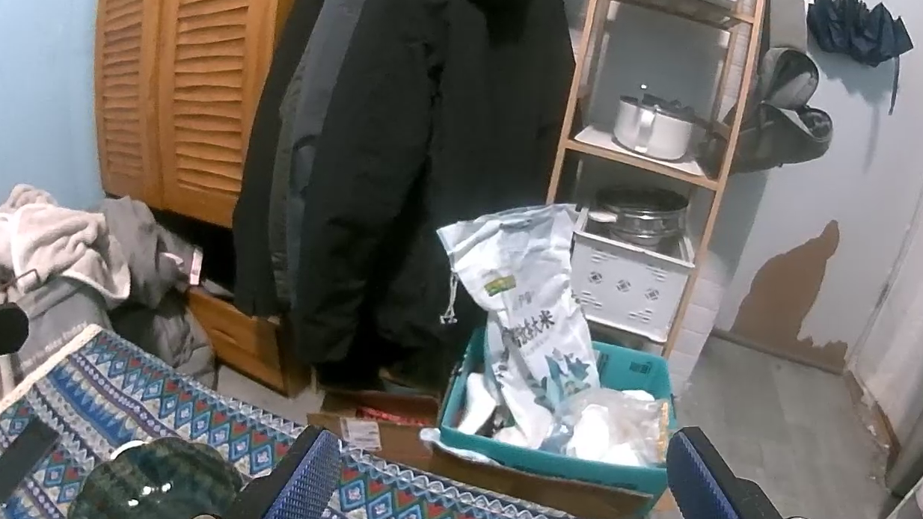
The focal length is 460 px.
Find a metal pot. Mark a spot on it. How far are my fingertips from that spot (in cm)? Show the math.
Where the fingertips would meet: at (508, 438), depth ≈ 12.9 cm
Metal pot: at (642, 217), depth ≈ 86.5 cm
Forward = object depth − fingertip depth = 86.5 − 12.9 = 73.6 cm
Right of the fingertips ≈ 26.9 cm
Down from the fingertips ≈ -22.1 cm
Distance = √(forward² + right² + down²) = √(73.6² + 26.9² + (-22.1)²) = 81.4 cm
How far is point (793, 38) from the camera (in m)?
0.61
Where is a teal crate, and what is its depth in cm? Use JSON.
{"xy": [626, 369], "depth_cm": 82.4}
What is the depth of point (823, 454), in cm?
116.6
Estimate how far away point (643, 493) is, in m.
0.62
